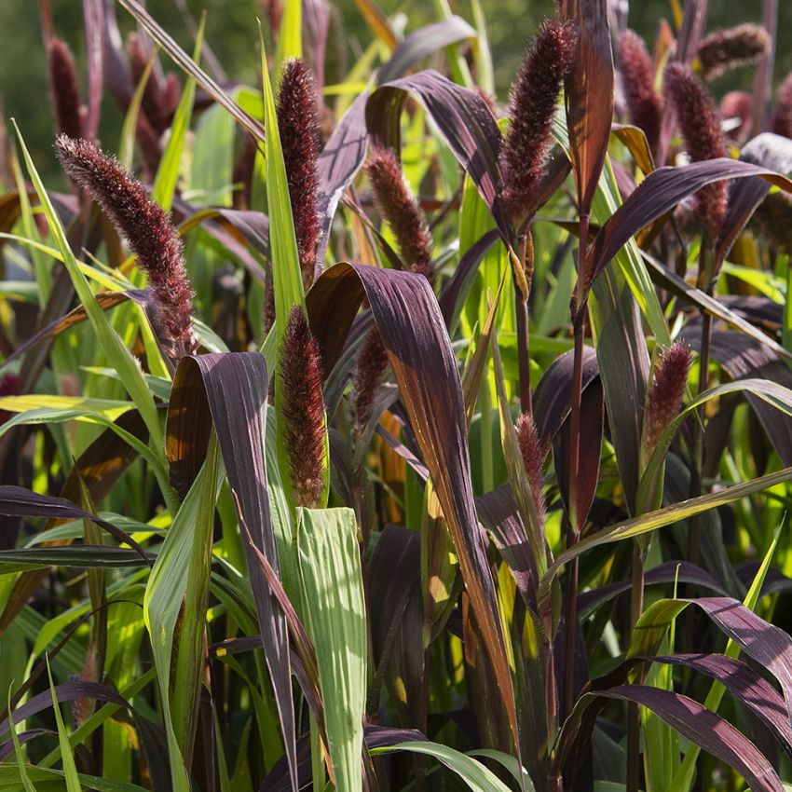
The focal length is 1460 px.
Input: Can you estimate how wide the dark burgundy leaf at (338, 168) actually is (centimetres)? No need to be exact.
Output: 3 centimetres
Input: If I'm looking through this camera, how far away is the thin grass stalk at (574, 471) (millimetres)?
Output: 917 millimetres
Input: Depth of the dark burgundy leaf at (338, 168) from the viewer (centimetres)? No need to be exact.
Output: 103 centimetres
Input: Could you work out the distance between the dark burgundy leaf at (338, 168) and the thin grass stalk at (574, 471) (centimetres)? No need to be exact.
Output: 28 centimetres
